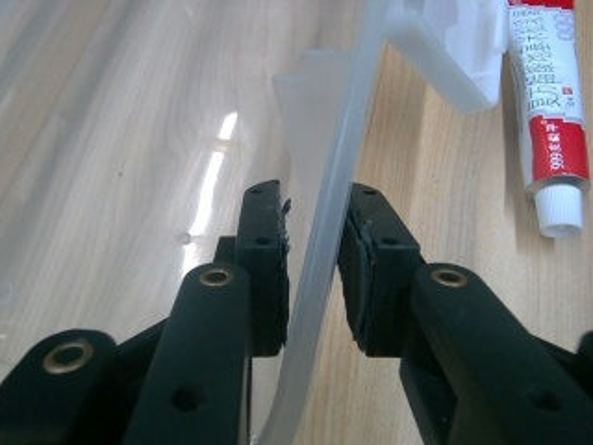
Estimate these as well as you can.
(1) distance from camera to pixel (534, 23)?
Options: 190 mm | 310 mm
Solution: 190 mm
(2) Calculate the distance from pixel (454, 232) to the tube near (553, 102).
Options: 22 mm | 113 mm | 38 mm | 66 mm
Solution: 66 mm
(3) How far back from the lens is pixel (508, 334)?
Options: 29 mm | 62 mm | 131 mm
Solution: 62 mm
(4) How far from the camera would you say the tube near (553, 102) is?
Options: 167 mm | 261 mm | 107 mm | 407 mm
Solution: 167 mm
